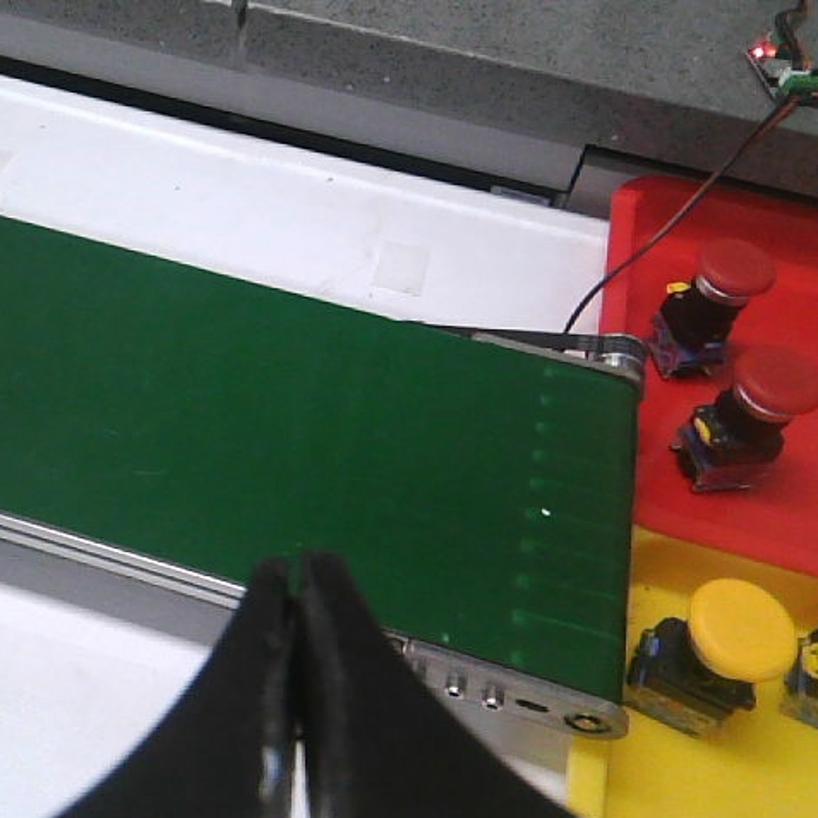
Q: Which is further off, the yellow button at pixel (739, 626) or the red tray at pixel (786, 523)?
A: the red tray
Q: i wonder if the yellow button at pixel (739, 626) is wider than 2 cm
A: yes
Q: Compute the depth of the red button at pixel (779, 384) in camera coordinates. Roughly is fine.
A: 37 cm
